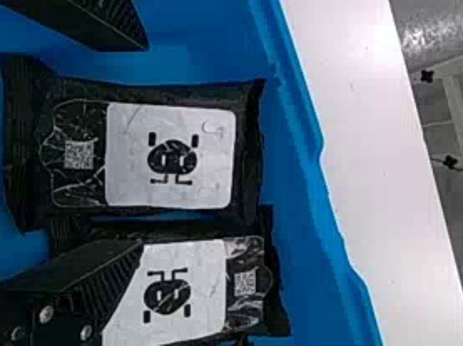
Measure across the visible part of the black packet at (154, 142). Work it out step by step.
Physical span ≈ 12.9 cm
Opposite edges: (5, 142), (261, 142)
Span in pixels = 261 - 5 = 256 px
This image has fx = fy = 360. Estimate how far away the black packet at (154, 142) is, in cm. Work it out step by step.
Depth = focal length × physical span / span in pixels = 360 × 12.9 / 256 = 18.1 cm
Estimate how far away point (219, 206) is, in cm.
20.1
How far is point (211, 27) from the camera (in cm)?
22.6
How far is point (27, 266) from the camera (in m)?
0.193
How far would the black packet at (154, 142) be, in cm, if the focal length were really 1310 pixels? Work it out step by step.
Depth = focal length × physical span / span in pixels = 1310 × 12.9 / 256 = 66.0 cm
